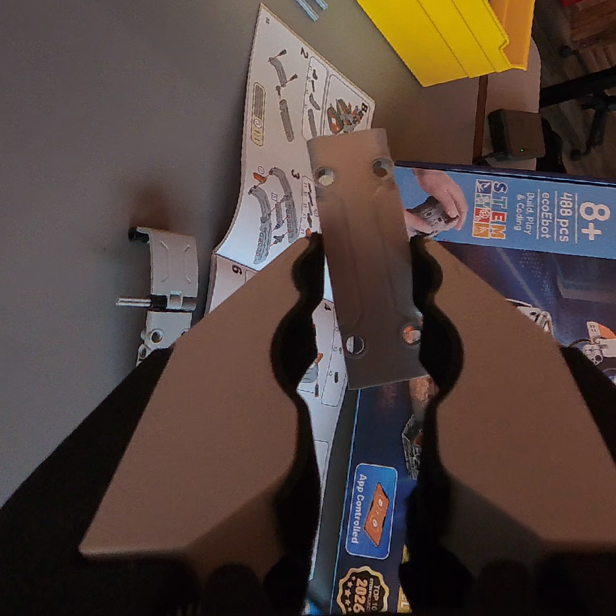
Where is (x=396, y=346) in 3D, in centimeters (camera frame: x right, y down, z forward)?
(2.5, 1.0, 14.4)

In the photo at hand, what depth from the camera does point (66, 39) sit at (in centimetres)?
26.9

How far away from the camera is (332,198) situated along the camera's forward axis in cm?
14.8

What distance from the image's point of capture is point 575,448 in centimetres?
7.2

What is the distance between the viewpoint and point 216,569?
0.066m

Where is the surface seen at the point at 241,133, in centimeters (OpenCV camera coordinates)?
(-3.9, -11.3, 34.2)

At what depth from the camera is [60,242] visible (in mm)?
263

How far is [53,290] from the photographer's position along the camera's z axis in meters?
0.260

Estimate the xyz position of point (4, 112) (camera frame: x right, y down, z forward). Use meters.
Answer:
(-0.130, -0.087, 0.249)

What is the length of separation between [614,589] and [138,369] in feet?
0.250

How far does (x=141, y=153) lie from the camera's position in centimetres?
29.3

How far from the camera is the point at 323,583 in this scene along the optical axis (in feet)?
1.202

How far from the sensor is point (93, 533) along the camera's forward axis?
0.070 metres
